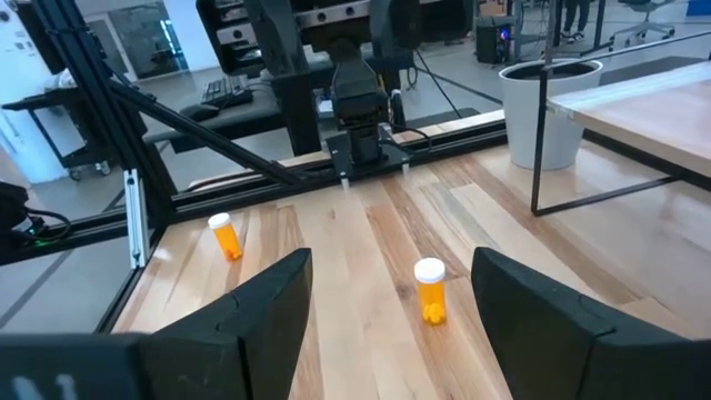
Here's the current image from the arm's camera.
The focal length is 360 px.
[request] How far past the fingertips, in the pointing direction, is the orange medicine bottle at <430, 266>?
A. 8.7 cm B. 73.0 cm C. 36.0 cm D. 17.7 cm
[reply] D
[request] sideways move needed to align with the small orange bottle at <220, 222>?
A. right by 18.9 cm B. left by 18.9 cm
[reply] B
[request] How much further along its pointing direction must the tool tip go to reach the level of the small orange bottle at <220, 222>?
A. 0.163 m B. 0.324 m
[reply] B
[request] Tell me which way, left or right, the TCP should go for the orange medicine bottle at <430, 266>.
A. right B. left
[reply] A
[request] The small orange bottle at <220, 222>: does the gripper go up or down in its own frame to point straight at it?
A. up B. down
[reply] B
